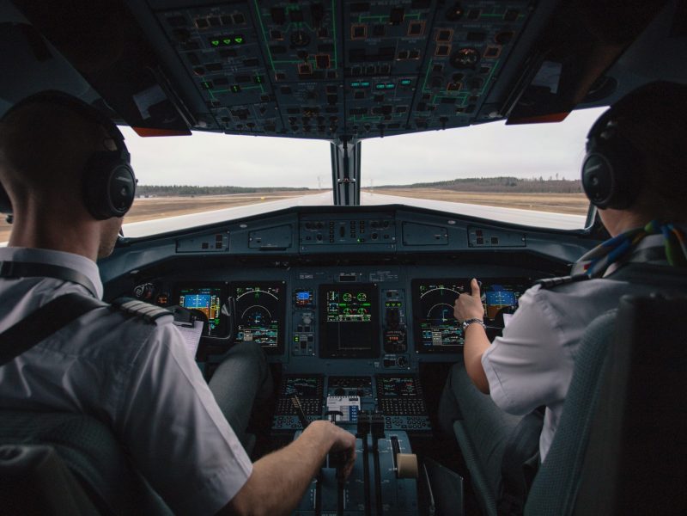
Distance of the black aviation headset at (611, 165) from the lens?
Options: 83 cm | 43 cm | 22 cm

83 cm

